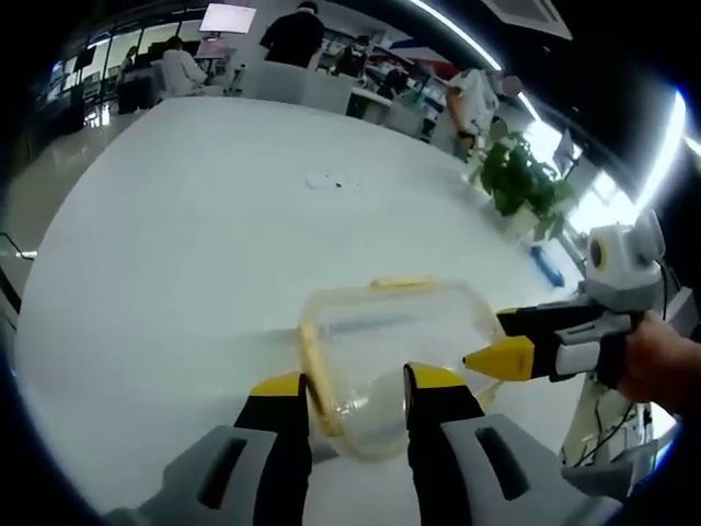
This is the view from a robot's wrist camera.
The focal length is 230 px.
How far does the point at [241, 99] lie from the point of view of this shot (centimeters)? Approximately 60.3cm.
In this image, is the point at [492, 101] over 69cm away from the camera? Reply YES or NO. YES.
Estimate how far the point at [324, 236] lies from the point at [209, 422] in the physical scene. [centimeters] That's roughly 23.8cm.
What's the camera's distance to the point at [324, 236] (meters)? Roughly 0.286m from the viewpoint.
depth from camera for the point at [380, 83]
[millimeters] Around 3318mm.
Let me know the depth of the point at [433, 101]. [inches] It's roughly 137.5in from the lens.
